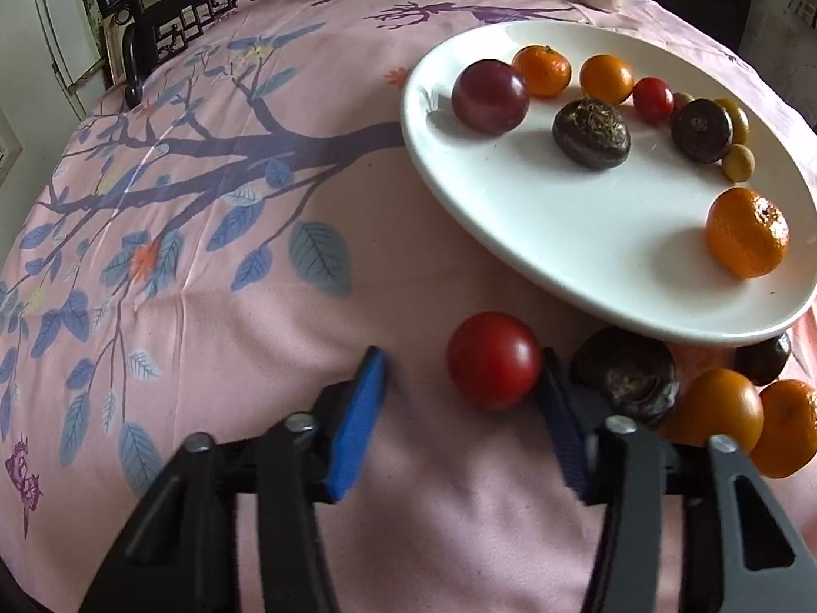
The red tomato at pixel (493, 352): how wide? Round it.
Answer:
A grasp on the red tomato at pixel (493, 352) requires a jaw opening of about 3 centimetres.
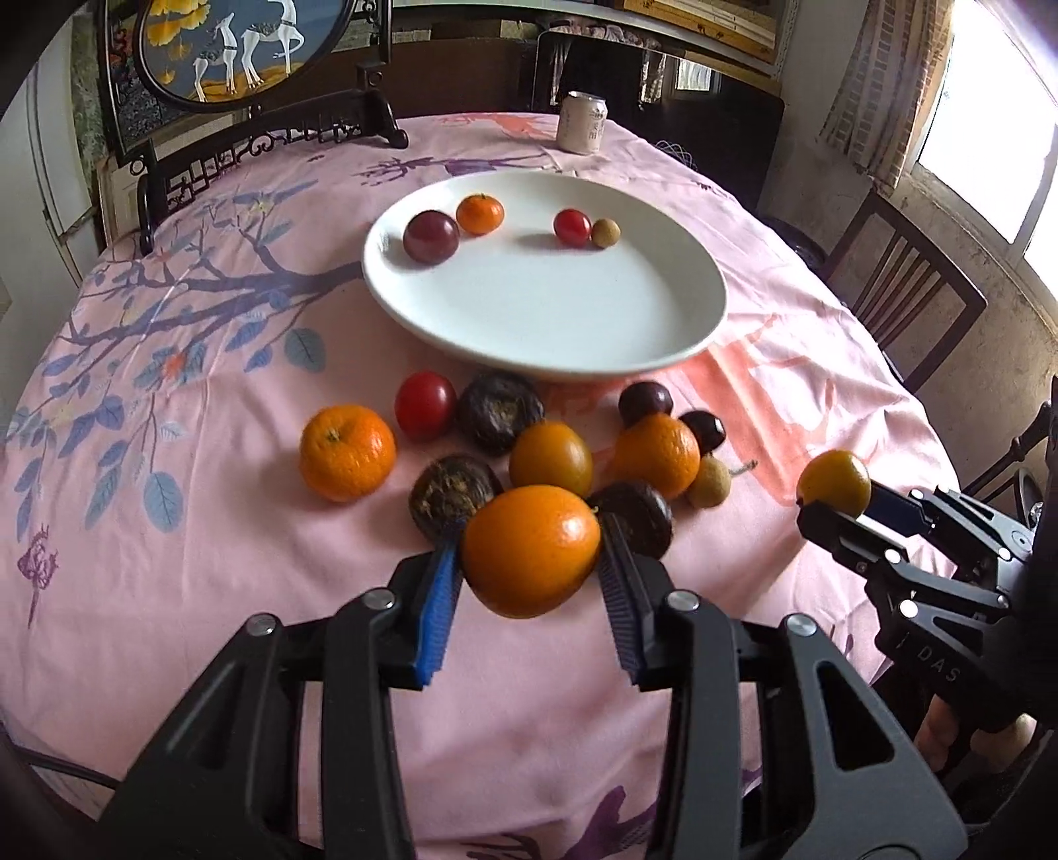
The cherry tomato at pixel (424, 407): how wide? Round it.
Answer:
A grasp on the cherry tomato at pixel (424, 407) requires a jaw opening of about 3 centimetres.
